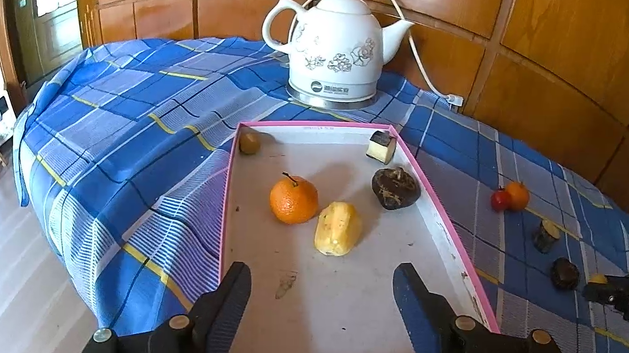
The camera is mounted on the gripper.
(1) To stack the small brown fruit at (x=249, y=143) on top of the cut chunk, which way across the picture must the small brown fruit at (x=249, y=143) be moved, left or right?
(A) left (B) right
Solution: B
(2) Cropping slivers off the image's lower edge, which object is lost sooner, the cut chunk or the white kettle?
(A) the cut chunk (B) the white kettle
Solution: A
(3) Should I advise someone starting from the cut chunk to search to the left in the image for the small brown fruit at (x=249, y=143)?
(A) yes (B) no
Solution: A
